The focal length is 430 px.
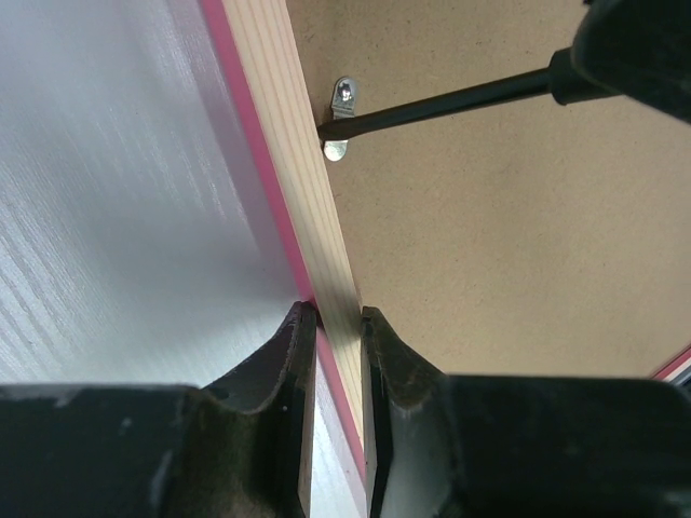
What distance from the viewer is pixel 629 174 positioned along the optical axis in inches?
8.11

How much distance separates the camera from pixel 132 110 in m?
0.101

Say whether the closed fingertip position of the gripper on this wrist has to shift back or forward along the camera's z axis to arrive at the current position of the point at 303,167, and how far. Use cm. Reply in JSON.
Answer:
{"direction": "back", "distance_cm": 3.3}

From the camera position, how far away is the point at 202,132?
110 mm

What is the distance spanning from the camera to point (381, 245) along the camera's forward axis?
149mm

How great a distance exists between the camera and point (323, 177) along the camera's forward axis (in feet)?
0.394

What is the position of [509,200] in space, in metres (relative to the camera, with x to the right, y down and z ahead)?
(0.066, -0.025, 0.171)

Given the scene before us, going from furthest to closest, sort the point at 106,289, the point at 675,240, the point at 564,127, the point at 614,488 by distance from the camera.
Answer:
the point at 675,240 > the point at 564,127 > the point at 106,289 > the point at 614,488

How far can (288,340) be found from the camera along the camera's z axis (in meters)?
0.105

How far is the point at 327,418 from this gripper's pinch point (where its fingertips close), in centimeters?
5.6

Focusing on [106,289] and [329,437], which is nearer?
[106,289]

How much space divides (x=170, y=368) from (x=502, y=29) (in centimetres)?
15.3

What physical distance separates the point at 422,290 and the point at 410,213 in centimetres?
3.6

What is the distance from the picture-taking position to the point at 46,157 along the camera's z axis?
0.097m

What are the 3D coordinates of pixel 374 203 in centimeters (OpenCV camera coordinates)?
(0.9, -1.9, 14.0)

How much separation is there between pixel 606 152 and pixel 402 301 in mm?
117

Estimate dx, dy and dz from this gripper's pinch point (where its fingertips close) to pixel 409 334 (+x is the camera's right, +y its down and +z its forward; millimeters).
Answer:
(30, 12, 27)

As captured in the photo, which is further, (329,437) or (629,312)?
(629,312)

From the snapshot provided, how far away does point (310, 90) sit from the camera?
0.114 metres

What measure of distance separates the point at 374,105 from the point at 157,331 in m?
0.094

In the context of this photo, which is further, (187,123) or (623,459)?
(187,123)

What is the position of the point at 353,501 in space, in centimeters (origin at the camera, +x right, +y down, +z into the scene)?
(0.4, 12.4, 21.7)

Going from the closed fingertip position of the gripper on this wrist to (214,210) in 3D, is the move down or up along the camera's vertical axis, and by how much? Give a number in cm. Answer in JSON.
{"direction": "up", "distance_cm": 3.2}

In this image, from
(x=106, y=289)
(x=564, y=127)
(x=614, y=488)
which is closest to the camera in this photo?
(x=614, y=488)

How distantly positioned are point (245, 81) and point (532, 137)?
4.48 inches

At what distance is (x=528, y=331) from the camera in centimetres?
22.2

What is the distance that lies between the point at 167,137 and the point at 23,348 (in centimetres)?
6.9
